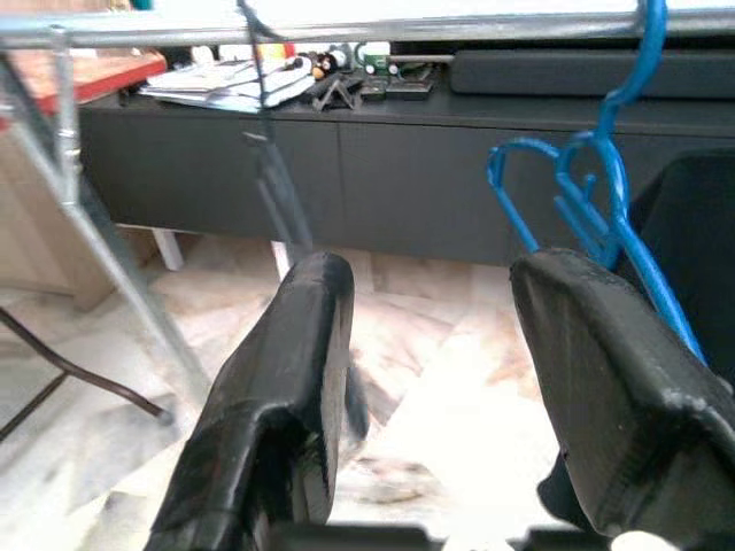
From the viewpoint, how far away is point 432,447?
963mm

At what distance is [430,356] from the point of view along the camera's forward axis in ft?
3.857

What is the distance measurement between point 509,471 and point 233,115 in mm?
946

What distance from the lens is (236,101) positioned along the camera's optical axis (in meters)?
1.011

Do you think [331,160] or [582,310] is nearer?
[582,310]

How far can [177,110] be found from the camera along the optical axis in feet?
3.513

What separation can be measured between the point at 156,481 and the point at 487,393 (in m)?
0.726

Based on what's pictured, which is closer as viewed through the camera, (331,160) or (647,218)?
(647,218)

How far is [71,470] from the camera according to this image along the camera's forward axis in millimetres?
956

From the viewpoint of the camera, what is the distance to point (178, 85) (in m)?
1.021

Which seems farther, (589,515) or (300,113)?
(300,113)

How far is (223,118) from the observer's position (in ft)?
3.423

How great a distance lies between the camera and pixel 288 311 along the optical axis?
7.0 cm

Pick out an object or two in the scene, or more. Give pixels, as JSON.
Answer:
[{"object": "blue plastic hanger", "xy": [597, 195]}]

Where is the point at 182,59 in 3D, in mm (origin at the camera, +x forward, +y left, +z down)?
(1301, 518, -594)

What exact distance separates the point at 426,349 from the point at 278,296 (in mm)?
1150

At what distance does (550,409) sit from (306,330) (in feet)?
0.162

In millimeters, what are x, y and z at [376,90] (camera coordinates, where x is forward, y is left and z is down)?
(1052, -23, -409)
